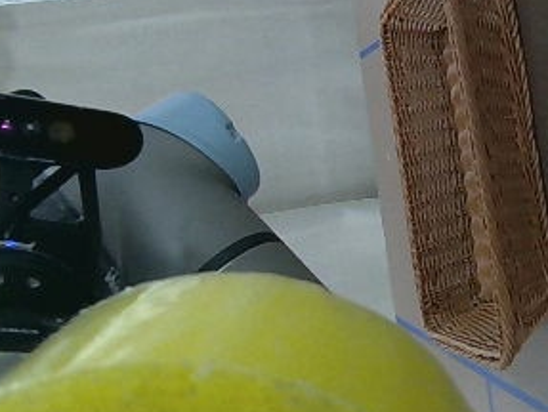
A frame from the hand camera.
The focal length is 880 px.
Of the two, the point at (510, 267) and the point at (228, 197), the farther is the point at (510, 267).
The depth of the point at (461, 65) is 66.0 cm.
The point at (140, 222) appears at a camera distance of 45.3 cm.
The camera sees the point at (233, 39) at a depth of 182.1 cm.
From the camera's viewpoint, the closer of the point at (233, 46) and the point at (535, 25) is the point at (535, 25).
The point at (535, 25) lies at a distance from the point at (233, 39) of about 120.8 cm.
